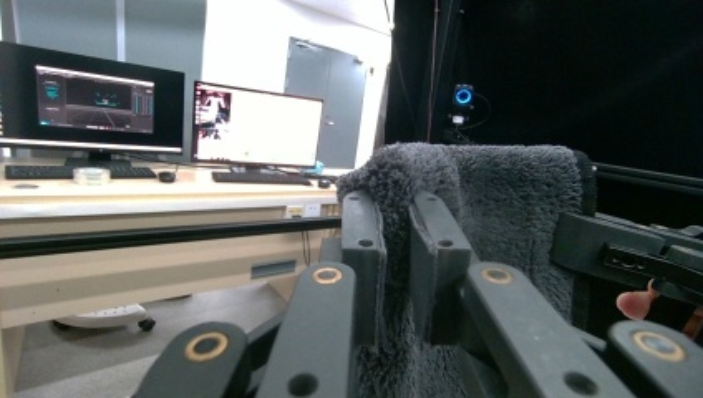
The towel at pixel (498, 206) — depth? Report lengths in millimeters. Approximately 163 millimeters.
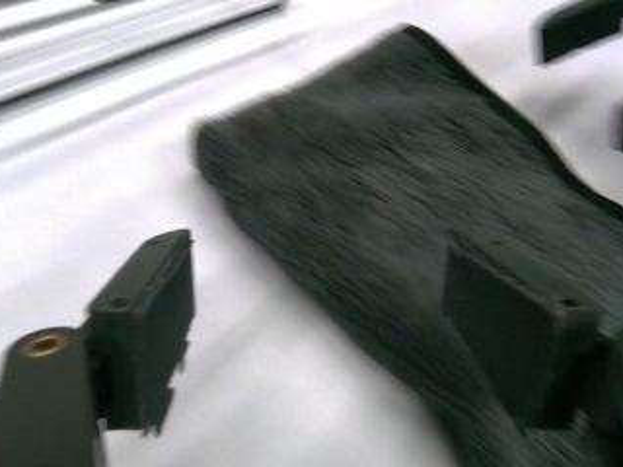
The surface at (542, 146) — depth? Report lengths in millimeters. Approximately 212 millimeters.
